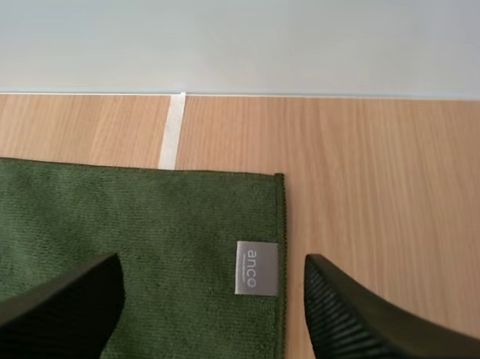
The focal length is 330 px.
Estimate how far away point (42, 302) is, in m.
0.074
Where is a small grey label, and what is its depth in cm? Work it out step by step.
Pixel: (256, 267)
Edges: (256, 295), (257, 242)
Size in pixels = √((257 − 256)² + (295 − 242)²) = 53 px
Physical size ≈ 3.2 cm
Distance from the camera = focal length × physical size / size in pixels = 330 × 3.2 / 53 = 19.9 cm
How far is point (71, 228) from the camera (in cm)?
22.2
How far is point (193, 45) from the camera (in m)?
0.209
